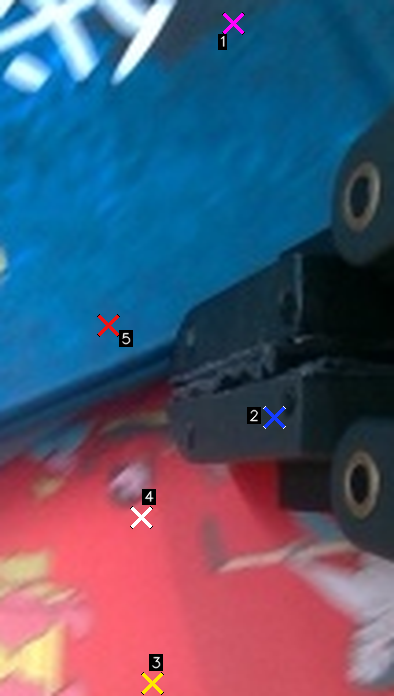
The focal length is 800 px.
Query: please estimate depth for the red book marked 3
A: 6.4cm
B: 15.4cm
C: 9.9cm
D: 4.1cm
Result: C
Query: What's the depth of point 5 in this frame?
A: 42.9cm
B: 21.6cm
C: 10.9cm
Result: C
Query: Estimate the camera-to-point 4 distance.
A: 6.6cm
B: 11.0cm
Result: B
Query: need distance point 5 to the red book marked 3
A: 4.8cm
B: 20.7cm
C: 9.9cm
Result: A
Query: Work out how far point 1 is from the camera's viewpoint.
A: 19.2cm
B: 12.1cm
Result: B
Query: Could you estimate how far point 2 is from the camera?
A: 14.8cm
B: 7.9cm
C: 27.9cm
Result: B
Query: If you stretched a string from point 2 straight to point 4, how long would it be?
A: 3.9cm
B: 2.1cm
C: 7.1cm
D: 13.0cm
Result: A
